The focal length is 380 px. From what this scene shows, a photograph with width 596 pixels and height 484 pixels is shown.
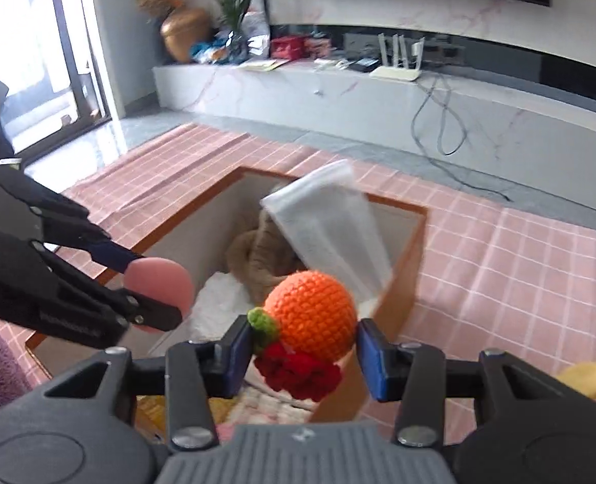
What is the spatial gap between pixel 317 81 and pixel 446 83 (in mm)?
565

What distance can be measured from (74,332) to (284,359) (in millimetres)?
99

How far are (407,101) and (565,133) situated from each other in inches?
24.68

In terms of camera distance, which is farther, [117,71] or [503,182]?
[117,71]

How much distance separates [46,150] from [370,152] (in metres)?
2.135

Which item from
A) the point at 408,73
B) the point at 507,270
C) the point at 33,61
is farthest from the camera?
the point at 33,61

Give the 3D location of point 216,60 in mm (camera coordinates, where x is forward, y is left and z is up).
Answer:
(1935, 460, 1010)

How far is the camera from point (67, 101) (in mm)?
2198

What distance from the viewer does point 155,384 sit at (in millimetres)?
91

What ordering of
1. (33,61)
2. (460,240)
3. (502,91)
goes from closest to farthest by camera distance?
(460,240), (502,91), (33,61)

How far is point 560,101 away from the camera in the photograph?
118.3 cm

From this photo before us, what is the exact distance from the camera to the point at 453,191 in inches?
21.59

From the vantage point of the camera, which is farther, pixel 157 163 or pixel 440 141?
pixel 440 141

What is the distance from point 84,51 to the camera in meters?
2.117

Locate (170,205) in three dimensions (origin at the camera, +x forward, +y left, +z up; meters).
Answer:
(0.584, 0.203, 0.058)

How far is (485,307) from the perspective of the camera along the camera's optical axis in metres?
0.367

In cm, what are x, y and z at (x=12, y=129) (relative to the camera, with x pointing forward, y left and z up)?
(197.8, 193.1, 75.0)

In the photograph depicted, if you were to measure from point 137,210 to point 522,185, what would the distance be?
1.320 m

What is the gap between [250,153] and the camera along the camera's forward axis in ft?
2.309

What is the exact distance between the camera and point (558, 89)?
3.892 ft

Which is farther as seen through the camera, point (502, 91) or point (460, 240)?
point (502, 91)

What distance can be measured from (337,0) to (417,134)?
772 millimetres

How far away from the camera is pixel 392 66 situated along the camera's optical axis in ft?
4.977
